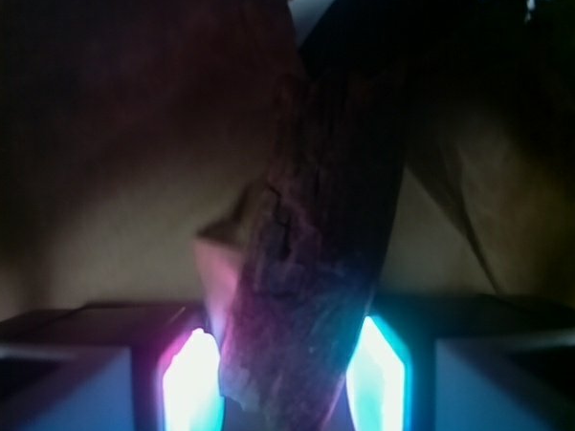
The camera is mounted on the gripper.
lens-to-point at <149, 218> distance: 61 mm
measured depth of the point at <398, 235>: 65 mm
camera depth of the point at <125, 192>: 60 mm
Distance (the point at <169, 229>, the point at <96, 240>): 15 mm
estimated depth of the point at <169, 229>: 62 mm
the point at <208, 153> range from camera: 61 mm
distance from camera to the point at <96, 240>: 60 mm
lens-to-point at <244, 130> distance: 60 mm
